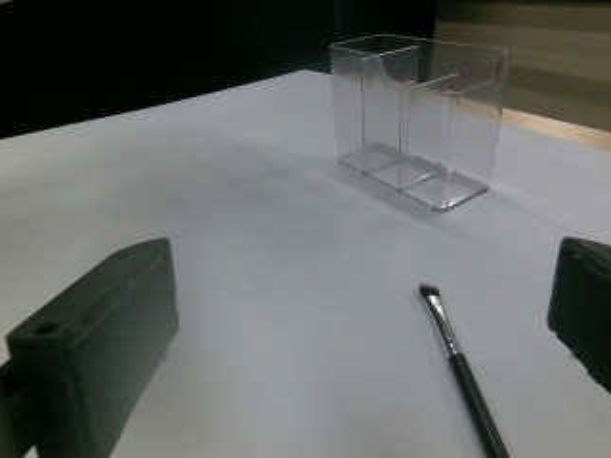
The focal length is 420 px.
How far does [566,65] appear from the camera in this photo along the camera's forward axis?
4.219 ft

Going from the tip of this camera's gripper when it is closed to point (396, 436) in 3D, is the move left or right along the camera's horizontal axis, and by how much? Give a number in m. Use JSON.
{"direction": "right", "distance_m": 0.021}

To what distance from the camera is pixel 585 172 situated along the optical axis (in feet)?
1.027

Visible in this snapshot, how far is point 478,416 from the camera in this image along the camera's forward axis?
158 millimetres

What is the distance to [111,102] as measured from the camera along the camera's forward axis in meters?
0.913

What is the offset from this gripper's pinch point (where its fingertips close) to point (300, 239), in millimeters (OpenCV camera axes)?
(-17, 1, 170)

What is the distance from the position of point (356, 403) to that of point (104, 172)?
0.349 m

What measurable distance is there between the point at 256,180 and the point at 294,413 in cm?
22.7

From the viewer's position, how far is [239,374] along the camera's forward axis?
0.194 m

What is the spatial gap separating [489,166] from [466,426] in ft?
0.652

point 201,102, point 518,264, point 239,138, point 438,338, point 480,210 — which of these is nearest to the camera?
point 438,338

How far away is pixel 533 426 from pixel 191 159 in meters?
0.363

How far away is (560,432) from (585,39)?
57.46 inches

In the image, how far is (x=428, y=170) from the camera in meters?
0.283

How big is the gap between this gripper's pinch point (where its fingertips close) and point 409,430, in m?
0.092

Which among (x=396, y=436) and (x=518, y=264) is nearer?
(x=396, y=436)

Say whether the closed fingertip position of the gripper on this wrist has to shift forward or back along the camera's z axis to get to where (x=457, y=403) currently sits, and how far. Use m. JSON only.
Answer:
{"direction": "forward", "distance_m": 0.056}

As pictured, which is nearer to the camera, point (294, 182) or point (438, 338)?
point (438, 338)

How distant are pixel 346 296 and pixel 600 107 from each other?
1.427 metres

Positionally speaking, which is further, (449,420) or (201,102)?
(201,102)

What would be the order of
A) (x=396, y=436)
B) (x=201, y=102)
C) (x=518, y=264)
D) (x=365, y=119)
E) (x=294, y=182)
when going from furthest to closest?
1. (x=201, y=102)
2. (x=294, y=182)
3. (x=365, y=119)
4. (x=518, y=264)
5. (x=396, y=436)

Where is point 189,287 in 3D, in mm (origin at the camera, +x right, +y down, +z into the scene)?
(-69, 35, 253)

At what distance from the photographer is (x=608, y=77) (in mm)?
1201

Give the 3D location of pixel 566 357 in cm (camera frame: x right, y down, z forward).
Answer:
(11.6, 5.8, 17.9)

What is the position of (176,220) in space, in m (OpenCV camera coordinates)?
(-0.098, -0.007, 0.321)

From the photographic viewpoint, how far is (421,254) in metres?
0.252

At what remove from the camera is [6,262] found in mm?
298
